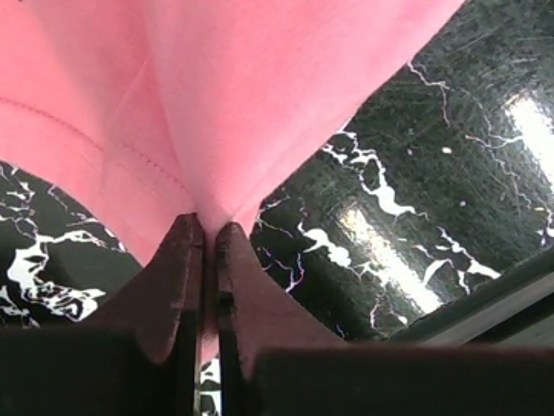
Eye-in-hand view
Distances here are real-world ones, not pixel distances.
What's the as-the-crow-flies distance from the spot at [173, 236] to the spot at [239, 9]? 0.056 metres
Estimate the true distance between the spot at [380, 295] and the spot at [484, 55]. 0.122 metres
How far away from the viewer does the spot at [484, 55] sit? 0.220 metres
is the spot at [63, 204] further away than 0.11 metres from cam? Yep
